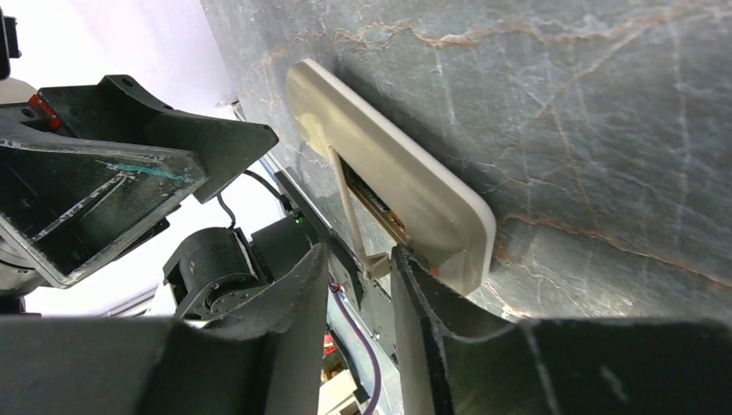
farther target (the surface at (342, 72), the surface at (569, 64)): The surface at (342, 72).
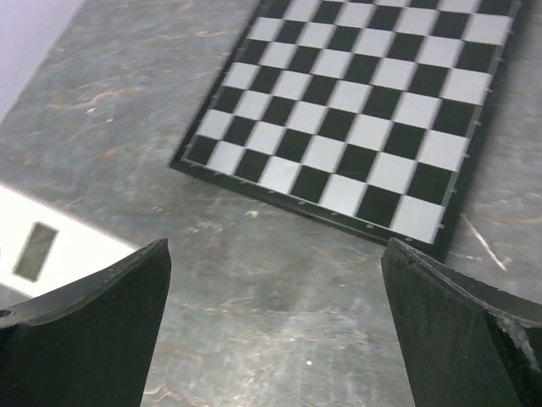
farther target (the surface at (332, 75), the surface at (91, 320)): The surface at (332, 75).
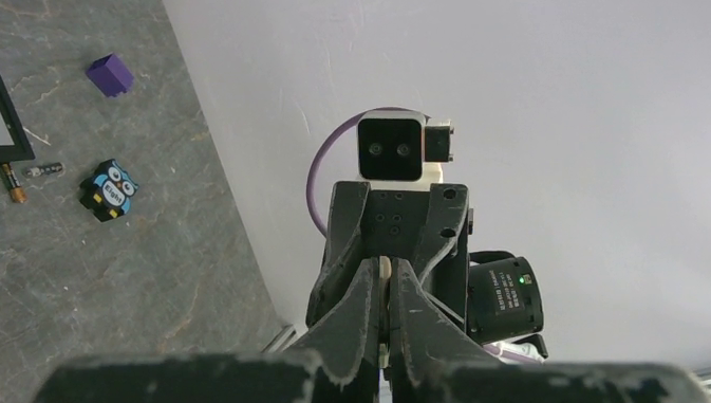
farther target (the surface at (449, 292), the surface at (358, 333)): The surface at (449, 292).
